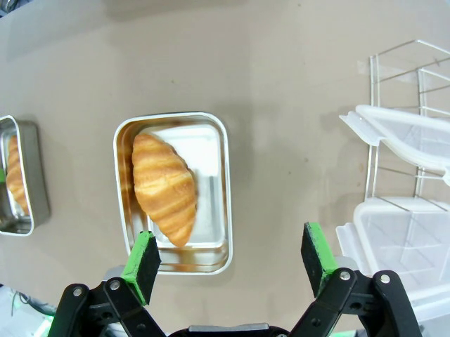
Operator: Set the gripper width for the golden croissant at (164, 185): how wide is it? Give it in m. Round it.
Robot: 0.07
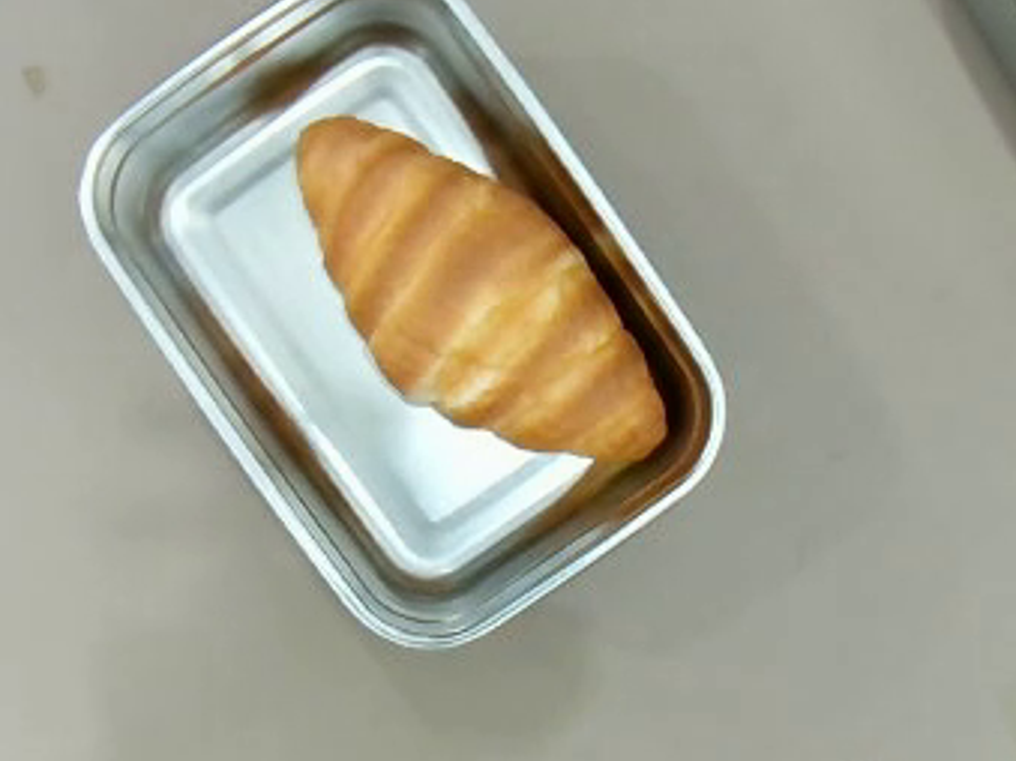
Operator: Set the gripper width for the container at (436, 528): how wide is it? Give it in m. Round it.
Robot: 0.13
